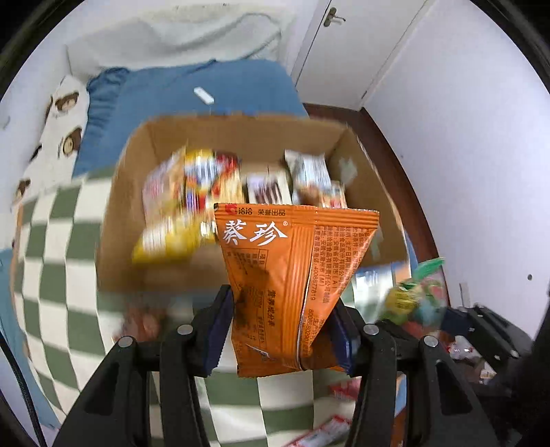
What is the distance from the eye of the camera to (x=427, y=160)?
132.0 cm

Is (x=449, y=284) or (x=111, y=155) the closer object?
(x=111, y=155)

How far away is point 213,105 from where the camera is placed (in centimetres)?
84.0

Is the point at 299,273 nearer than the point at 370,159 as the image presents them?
Yes

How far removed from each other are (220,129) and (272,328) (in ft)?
0.937

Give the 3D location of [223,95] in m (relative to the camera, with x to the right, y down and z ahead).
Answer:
(-0.260, -0.685, 0.873)

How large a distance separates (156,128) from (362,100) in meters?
2.157

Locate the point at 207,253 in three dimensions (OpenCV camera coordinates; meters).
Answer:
(-0.091, 0.027, 0.274)

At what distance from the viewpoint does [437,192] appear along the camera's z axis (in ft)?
4.301

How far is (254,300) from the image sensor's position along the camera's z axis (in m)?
0.096

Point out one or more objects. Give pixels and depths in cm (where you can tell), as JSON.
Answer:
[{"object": "open cardboard box", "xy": [138, 193]}, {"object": "orange packet", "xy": [292, 275], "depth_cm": 8.7}]

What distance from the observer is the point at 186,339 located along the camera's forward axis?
65 millimetres

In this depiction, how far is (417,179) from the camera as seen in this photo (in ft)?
4.860

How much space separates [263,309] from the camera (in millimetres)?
94

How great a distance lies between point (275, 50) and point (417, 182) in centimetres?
152.5

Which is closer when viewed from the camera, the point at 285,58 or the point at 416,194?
the point at 285,58

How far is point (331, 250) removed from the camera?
0.279ft

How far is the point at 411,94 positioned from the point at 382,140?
59.5 cm
